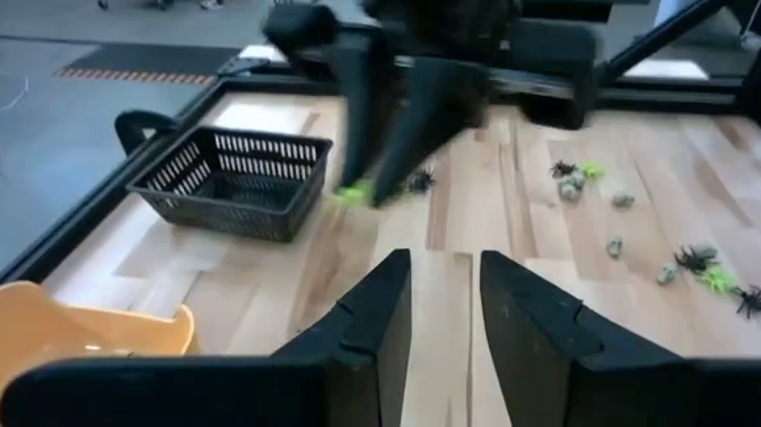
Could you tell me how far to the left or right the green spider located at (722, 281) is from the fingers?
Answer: Right: 24.6 cm
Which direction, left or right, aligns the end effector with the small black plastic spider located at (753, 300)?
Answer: Right
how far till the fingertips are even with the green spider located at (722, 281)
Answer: 20.5 cm
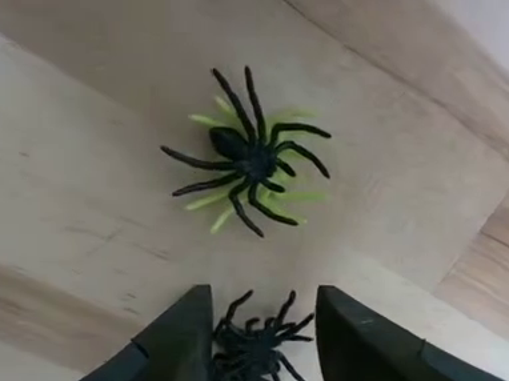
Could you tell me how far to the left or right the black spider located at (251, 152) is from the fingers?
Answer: Left: 0.6 cm
